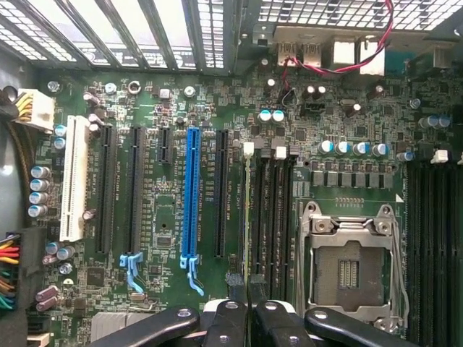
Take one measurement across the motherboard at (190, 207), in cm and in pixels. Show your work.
True size ~ 27.0 cm
Opposite edges: (46, 209), (414, 204)
Size in pixels = sqrt((414 - 46)**2 + (209 - 204)**2) = 368 px
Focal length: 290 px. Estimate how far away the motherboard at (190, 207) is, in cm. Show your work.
Depth = focal length * true size / size in pixels = 290 * 27.0 / 368 = 21.3 cm
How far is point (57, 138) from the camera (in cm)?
20.1
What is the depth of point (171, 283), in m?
0.204
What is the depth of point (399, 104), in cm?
21.6
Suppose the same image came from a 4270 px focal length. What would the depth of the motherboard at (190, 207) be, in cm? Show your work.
Depth = focal length * true size / size in pixels = 4270 * 27.0 / 368 = 313.3 cm
